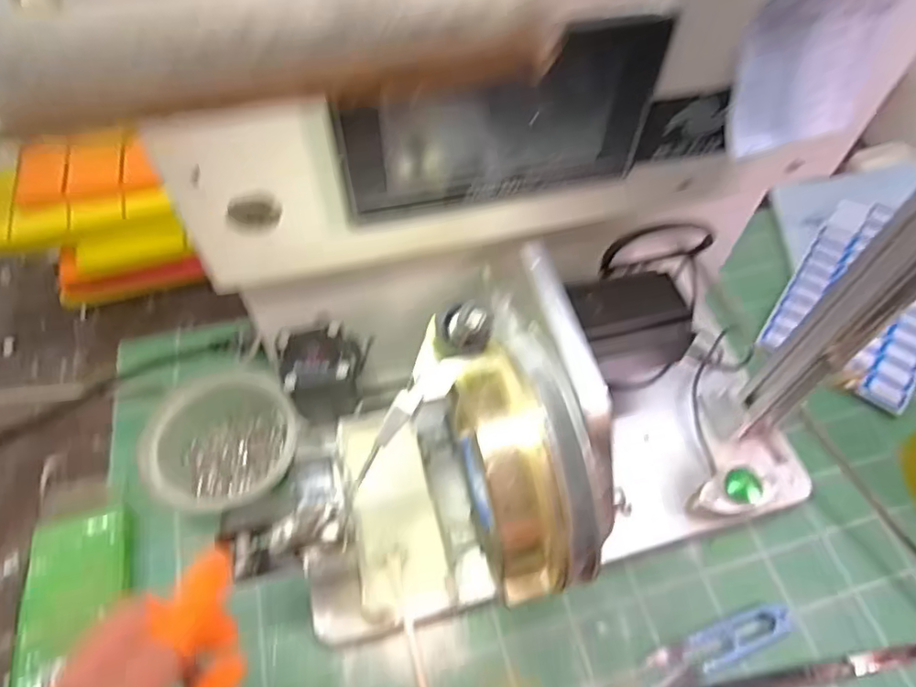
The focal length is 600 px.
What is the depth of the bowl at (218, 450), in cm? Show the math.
Edges: (139, 441), (298, 441)
Real size ~ 11.0 cm
Size in pixels = 298 - 139 = 159 px
Distance = focal length * real size / size in pixels = 600 * 11.0 / 159 = 41.5 cm
